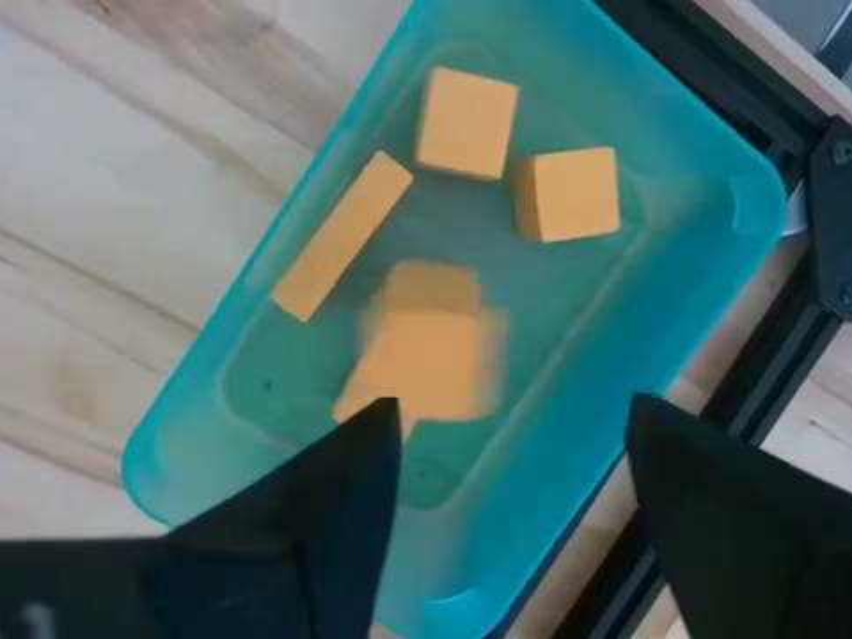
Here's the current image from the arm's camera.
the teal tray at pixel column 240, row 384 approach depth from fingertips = 0.106 meters
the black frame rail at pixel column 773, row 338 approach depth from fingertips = 0.140 meters
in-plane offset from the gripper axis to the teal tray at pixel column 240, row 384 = left by 0.096 meters, then down by 0.045 meters
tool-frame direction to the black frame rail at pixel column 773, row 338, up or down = down
